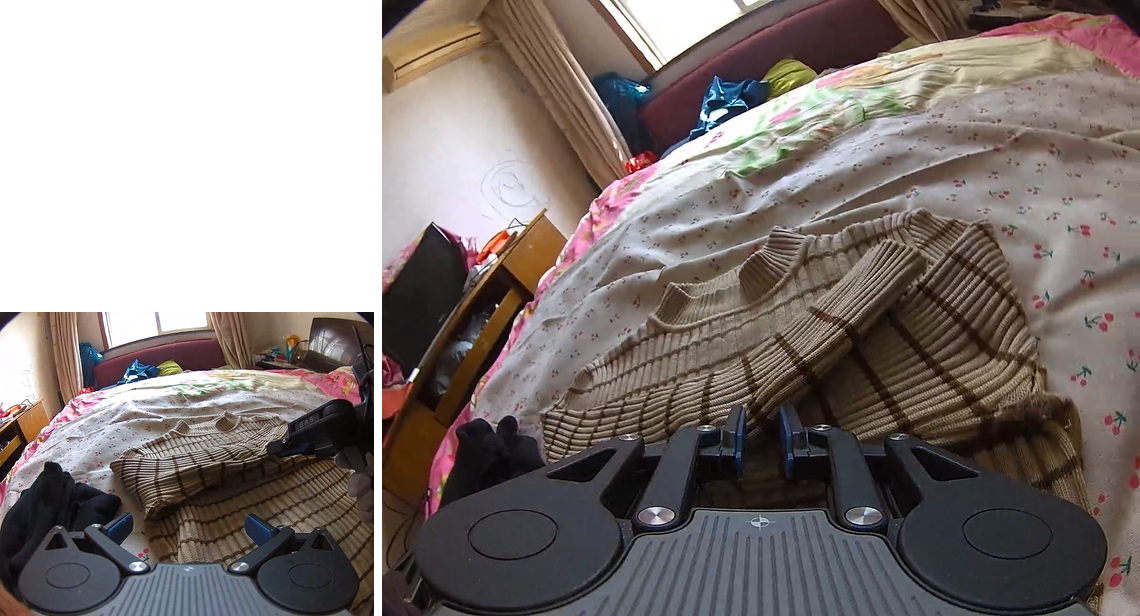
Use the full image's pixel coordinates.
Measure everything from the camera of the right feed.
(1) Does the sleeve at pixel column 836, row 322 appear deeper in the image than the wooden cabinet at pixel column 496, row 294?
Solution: Nope.
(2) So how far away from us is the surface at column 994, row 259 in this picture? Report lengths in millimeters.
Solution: 169 mm.
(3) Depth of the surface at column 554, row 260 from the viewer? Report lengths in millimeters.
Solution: 1382 mm.
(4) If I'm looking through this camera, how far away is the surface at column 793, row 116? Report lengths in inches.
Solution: 24.2 in.
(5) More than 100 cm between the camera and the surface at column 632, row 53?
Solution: Yep.
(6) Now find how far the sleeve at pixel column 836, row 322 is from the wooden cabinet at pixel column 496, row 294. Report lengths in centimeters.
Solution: 157.2 cm.
